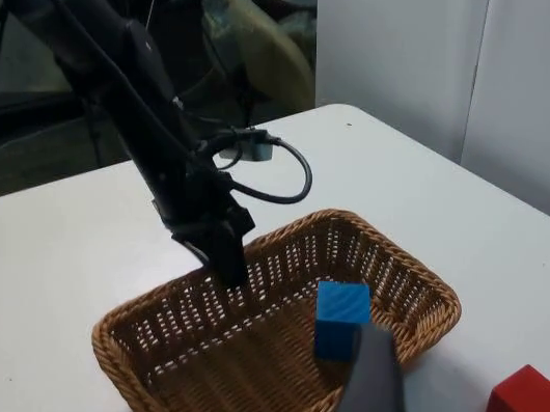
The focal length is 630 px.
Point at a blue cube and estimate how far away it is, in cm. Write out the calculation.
Location: (342, 303)
Edges: (339, 360), (344, 283)
Apparent size = √((344 - 339)² + (360 - 283)²) = 77 px
Physical size ≈ 7.1 cm
Distance from the camera = focal length · physical size / apparent size = 630 · 7.1 / 77 = 58.1 cm
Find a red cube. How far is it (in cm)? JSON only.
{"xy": [527, 402], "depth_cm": 52.1}
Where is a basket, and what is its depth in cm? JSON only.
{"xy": [199, 355], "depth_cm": 60.0}
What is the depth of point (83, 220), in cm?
79.3
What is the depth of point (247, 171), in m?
0.91
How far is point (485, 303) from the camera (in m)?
0.69
